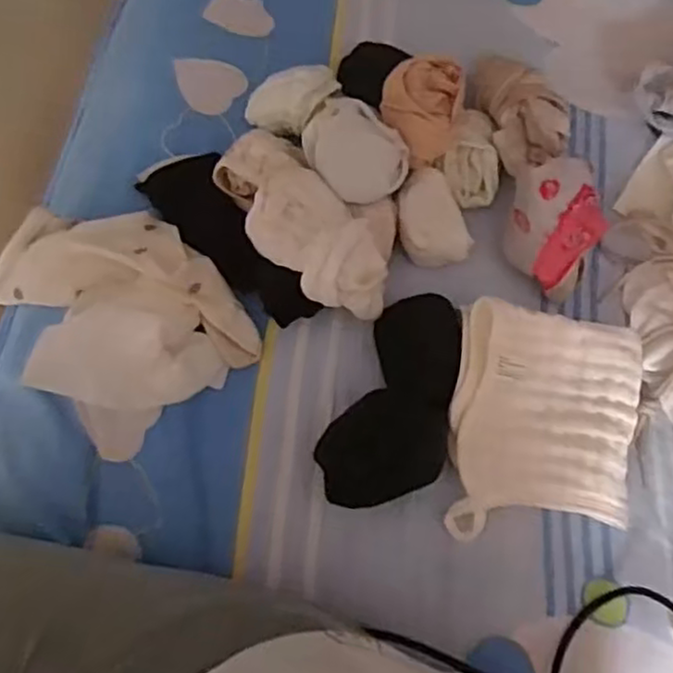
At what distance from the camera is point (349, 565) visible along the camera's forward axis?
1.625ft

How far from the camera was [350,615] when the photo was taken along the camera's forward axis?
0.486m

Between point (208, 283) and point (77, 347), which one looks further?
point (208, 283)

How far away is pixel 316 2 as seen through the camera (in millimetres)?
637

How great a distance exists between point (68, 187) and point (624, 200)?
457 millimetres

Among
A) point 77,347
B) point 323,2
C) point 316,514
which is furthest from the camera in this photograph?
point 323,2

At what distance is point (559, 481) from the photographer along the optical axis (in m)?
0.495

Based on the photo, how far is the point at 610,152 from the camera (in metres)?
0.606

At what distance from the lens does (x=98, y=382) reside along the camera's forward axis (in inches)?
17.87

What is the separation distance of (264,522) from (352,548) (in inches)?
2.42

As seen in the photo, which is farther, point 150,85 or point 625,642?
point 150,85

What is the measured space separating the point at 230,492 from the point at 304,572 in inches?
2.78

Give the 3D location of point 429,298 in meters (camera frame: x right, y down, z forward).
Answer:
(0.070, -0.031, 0.536)

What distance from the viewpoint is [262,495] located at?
1.663 ft

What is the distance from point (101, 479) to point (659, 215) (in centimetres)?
47.5

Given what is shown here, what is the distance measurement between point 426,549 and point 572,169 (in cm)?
28.8

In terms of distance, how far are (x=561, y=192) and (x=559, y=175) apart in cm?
1.3

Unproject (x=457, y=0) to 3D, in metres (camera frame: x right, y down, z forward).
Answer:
(0.120, -0.330, 0.653)

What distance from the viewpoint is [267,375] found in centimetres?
52.4

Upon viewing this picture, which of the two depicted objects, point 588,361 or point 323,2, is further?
point 323,2

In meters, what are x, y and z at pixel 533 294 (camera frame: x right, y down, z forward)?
(0.155, -0.036, 0.564)

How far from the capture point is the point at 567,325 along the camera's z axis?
52.1cm

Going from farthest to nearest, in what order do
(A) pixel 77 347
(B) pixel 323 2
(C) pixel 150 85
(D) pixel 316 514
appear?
1. (B) pixel 323 2
2. (C) pixel 150 85
3. (D) pixel 316 514
4. (A) pixel 77 347
